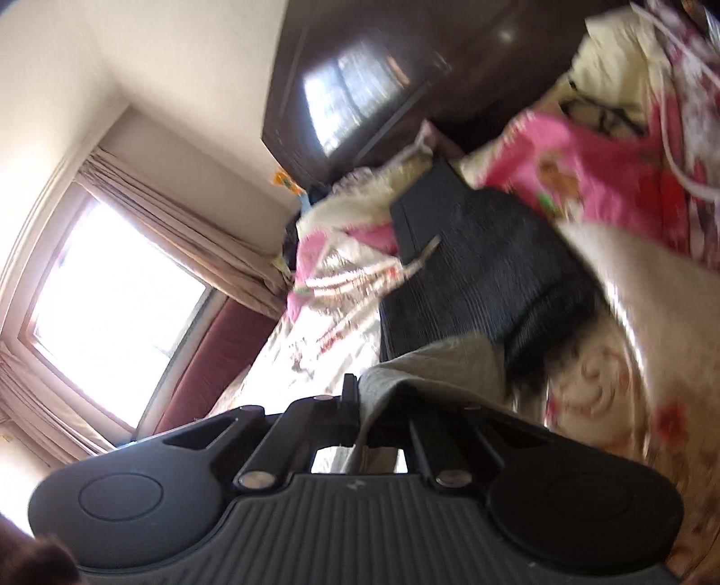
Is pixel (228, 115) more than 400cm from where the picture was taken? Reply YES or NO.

NO.

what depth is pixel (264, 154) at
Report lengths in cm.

175.6cm.

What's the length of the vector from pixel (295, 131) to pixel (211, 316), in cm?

167.9cm.

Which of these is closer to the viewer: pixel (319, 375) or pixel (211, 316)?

Pixel (319, 375).

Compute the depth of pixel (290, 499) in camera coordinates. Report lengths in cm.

5.1cm.

